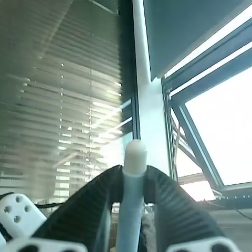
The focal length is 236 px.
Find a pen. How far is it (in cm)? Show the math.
Position in the image: (134, 155)
Edge pixels: (122, 195), (143, 197)
Apparent size = sqrt((143 - 122)^2 + (197 - 195)^2) = 21 px
Physical size ≈ 1.1 cm
Depth = focal length * physical size / apparent size = 236 * 1.1 / 21 = 12.4 cm
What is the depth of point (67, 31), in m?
0.872
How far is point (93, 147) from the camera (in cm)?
81.5
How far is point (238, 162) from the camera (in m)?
0.941
